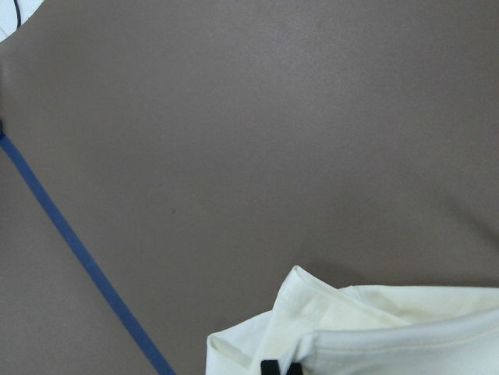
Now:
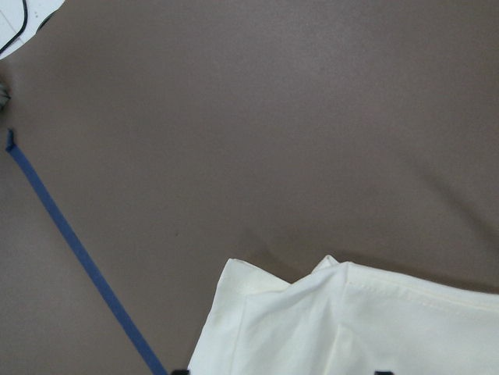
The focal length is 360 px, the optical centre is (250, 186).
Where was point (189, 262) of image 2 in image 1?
[188, 242]
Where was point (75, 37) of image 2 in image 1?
[64, 21]
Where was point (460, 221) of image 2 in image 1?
[480, 170]
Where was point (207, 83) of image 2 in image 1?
[200, 52]
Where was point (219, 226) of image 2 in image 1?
[219, 200]
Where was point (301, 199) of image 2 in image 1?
[305, 163]
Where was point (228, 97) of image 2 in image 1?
[223, 64]
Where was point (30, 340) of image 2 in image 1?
[22, 341]
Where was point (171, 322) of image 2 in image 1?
[172, 308]
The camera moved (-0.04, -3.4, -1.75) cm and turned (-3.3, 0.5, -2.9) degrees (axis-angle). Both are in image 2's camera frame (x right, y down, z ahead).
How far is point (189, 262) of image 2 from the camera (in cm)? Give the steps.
Match in image 1: (188, 242)
Lens distortion: small
Corrected for the turn = (188, 242) rotated by (3.3, -0.5, 2.9) degrees = (183, 218)
Shift in y = 218 - 262 = -44 px
Pixels from centre = 218 - 186 = 32 px
Depth = (focal length * move down - pixels from centre * move ahead) / shift = (360 * (-3.4) - 32 * (-1.75)) / (-44) = (-1224 - (-56)) / (-44) = -1168 / (-44) = 26.5 cm
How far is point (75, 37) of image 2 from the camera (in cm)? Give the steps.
Match in image 1: (64, 21)
Lens distortion: small
Corrected for the turn = (64, 21) rotated by (3.3, -0.5, 2.9) degrees = (64, -15)
Shift in y = -15 - 37 = -52 px
Pixels from centre = -15 - 186 = -201 px
Depth = (focal length * move down - pixels from centre * move ahead) / shift = (360 * (-3.4) - (-201) * (-1.75)) / (-52) = (-1224 - 351.75) / (-52) = -1575.75 / (-52) = 30.3 cm
